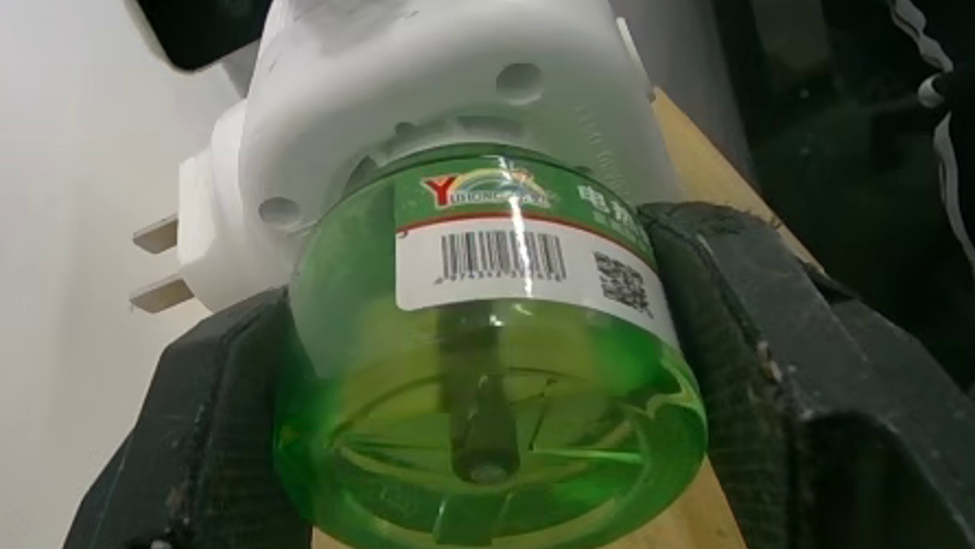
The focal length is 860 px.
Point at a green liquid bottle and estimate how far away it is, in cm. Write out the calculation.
Position in the image: (499, 364)
Endpoints: (287, 357), (680, 357)
Span in pixels = 680 − 287 = 393 px
Actual span ≈ 3.8 cm
Distance = focal length × actual span ÷ span in pixels = 860 × 3.8 ÷ 393 = 8.3 cm
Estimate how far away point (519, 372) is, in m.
0.078
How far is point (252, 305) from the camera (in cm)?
9.8
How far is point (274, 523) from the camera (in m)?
0.082
